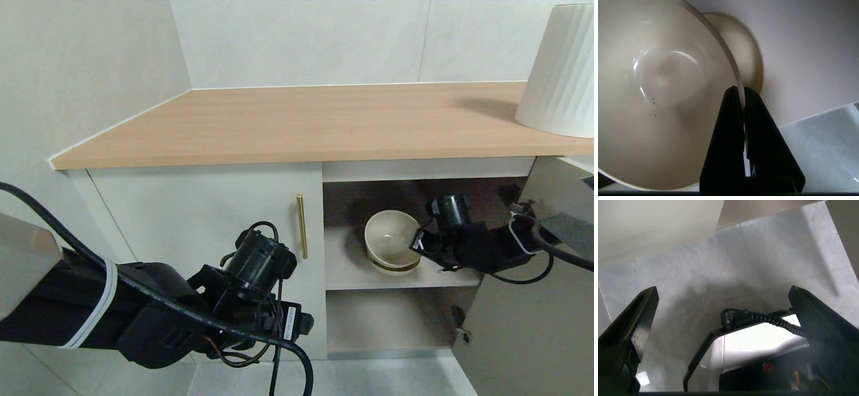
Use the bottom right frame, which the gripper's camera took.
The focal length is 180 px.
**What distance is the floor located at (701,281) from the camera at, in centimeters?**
63.3 centimeters.

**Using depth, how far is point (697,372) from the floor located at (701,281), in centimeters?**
30.9 centimeters.

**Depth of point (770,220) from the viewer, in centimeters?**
66.2 centimeters.

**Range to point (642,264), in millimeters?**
585 millimeters.

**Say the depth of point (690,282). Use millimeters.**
625 millimeters.

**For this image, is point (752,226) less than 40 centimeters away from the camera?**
Nope.

